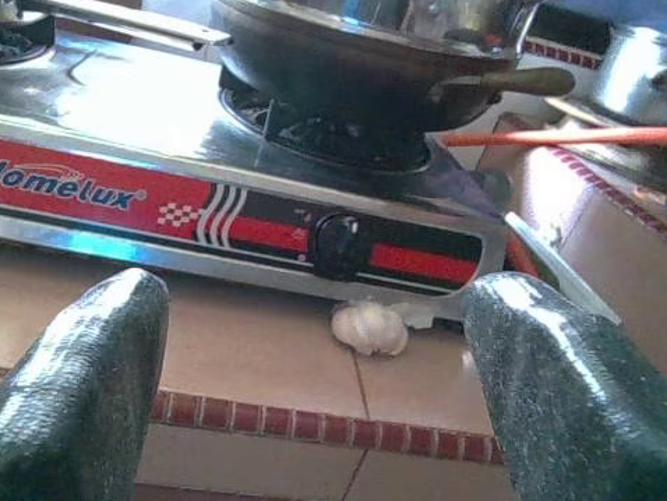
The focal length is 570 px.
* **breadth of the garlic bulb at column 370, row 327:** 5 cm.
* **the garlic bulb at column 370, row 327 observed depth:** 40 cm.
